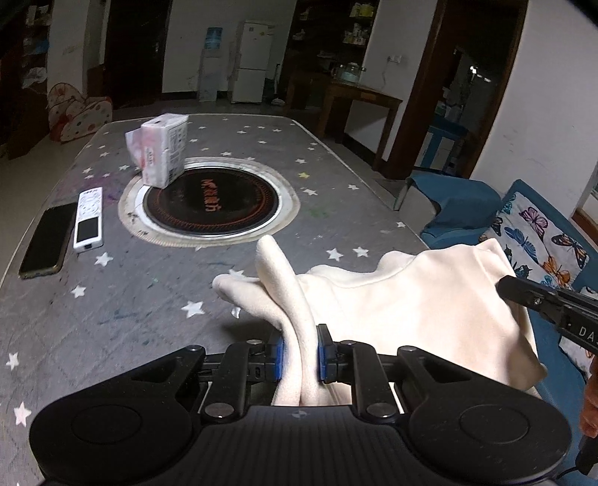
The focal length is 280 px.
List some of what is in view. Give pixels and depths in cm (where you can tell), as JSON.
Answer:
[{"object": "burner", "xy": [213, 204], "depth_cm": 43.7}, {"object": "cloth", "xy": [411, 299], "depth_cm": 19.6}, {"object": "phone", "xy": [47, 239]}, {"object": "table", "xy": [112, 318], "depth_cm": 24.0}, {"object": "tissue pack", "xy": [165, 150], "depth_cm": 39.8}]

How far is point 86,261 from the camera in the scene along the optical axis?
11.16 inches

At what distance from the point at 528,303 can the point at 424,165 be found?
3.159 meters

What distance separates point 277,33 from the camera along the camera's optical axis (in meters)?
3.357

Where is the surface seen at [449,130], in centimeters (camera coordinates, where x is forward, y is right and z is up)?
(259.9, 171.7, 152.9)

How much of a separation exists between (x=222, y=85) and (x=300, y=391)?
4.833 meters

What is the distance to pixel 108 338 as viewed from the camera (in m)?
0.223

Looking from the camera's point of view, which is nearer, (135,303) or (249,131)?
(135,303)

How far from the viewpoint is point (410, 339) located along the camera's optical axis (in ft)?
0.564

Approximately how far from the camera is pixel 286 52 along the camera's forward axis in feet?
12.164

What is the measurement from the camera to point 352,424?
5.7 centimetres

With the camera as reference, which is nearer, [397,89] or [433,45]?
[433,45]

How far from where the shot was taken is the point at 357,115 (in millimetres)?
2655

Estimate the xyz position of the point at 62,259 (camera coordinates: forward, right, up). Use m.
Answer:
(0.271, -0.320, 0.005)

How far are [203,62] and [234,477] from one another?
15.920 feet

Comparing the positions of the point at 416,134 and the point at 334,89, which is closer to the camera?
the point at 334,89

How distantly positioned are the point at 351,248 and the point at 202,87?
4.568 m

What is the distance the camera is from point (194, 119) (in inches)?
30.50
